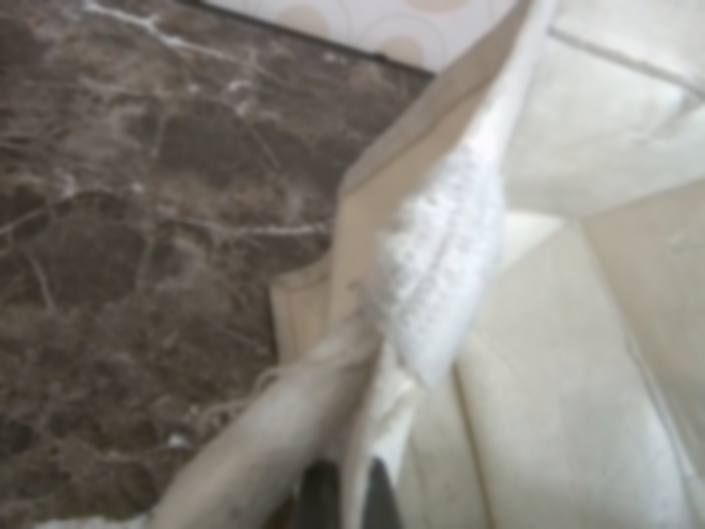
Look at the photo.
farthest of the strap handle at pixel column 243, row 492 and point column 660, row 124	Point column 660, row 124.
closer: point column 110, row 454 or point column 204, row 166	Point column 110, row 454.
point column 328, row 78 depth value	19.0 in.
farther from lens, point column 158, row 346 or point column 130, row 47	Point column 130, row 47.
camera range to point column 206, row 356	12.9 in.
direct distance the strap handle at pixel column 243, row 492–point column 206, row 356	10.1 in.
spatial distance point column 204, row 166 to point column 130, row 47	5.0 in.
